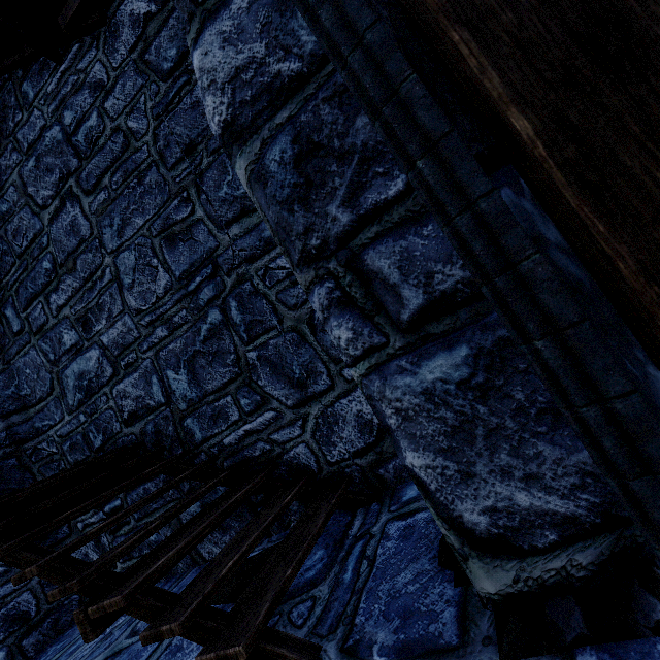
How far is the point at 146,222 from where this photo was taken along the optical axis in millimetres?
3855

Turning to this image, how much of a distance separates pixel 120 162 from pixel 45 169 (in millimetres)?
1404

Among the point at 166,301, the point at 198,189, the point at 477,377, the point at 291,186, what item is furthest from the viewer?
the point at 166,301

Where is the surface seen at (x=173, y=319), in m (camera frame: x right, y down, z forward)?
(-1.80, -0.12, 3.80)

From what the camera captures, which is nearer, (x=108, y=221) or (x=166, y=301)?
(x=166, y=301)

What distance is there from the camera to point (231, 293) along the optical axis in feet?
11.5

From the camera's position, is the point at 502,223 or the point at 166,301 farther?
the point at 166,301

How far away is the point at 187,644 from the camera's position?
2385 mm

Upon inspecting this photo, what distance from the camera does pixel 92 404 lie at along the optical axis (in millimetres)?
4398

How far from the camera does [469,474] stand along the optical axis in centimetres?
124

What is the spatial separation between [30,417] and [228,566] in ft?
15.7

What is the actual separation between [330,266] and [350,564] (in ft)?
6.62

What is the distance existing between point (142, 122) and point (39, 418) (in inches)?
172

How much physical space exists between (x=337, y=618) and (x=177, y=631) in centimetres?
82

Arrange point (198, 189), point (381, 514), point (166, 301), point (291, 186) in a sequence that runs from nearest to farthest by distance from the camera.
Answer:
point (291, 186), point (381, 514), point (198, 189), point (166, 301)

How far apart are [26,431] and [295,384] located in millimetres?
4566

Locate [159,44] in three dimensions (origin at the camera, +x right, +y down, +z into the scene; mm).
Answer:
(-1876, -3134, 3627)

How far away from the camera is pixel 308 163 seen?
54.7 inches

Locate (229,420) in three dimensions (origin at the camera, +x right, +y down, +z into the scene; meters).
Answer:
(-1.10, 0.99, 3.61)

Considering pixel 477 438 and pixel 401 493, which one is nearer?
pixel 477 438

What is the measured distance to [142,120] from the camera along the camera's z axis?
12.4ft

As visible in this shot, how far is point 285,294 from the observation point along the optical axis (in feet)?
10.7

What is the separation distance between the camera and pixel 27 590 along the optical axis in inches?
169
